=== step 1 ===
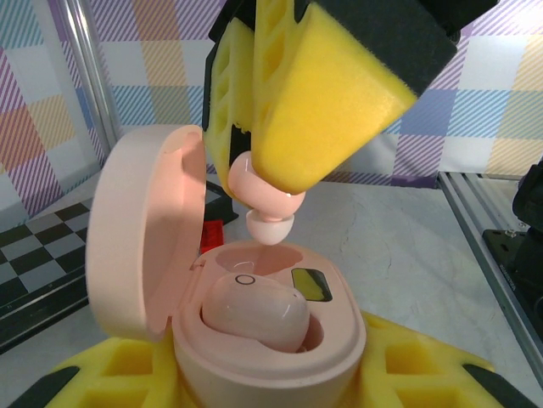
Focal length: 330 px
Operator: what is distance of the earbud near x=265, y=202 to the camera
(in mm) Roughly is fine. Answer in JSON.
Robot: {"result_mm": 84}
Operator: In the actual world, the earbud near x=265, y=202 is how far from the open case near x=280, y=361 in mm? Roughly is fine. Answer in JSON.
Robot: {"result_mm": 40}
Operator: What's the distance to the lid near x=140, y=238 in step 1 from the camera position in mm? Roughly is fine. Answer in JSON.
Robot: {"result_mm": 51}
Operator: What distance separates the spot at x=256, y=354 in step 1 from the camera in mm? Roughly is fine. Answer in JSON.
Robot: {"result_mm": 54}
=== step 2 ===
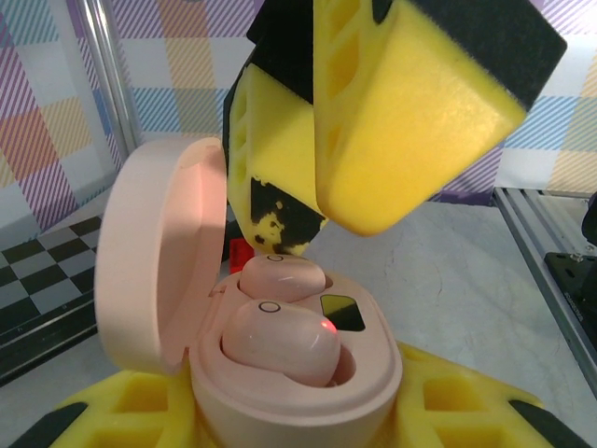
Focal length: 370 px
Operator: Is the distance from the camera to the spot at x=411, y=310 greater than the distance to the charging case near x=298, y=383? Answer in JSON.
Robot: {"result": true}
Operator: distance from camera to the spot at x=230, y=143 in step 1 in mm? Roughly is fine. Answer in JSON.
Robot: {"result_mm": 93}
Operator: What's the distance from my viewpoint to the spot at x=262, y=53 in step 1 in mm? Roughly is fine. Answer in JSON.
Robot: {"result_mm": 84}
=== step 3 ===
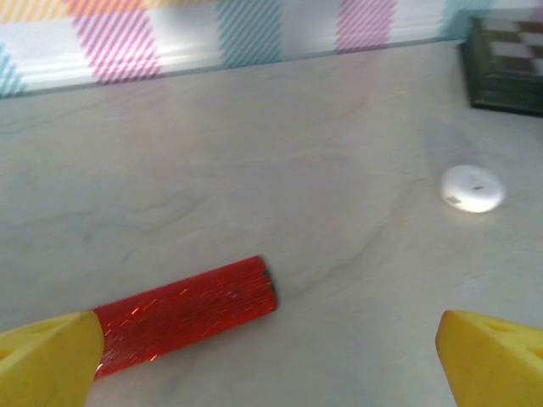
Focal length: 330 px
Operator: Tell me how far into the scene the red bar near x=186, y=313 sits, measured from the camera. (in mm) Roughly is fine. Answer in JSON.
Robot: {"result_mm": 194}
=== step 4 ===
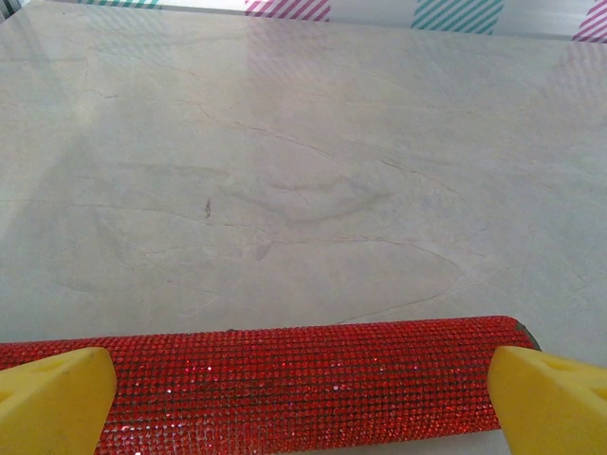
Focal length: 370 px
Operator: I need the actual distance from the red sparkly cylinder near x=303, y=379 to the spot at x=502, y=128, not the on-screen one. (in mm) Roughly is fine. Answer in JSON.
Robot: {"result_mm": 248}
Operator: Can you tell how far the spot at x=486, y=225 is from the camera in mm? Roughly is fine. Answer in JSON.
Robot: {"result_mm": 211}
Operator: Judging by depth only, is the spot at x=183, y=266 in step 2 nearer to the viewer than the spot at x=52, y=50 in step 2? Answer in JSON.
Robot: {"result": true}
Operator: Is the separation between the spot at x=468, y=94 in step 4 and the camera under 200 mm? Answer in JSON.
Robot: {"result": false}
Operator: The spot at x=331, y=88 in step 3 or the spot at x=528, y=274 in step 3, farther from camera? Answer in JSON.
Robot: {"result": "spot at x=331, y=88 in step 3"}
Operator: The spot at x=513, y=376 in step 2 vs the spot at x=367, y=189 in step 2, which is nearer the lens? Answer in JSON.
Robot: {"result": "spot at x=367, y=189 in step 2"}
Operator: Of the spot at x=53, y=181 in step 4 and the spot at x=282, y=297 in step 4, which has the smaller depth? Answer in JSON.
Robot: {"result": "spot at x=282, y=297 in step 4"}
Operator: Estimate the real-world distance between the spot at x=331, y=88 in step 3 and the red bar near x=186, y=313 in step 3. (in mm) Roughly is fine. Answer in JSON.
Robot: {"result_mm": 342}
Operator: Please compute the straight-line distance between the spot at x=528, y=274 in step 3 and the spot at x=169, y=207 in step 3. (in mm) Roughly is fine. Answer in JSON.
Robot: {"result_mm": 292}
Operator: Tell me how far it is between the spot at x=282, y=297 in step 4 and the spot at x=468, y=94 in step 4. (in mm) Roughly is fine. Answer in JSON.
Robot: {"result_mm": 238}
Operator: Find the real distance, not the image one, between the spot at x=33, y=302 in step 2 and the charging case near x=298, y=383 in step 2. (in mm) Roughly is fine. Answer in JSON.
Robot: {"result_mm": 420}
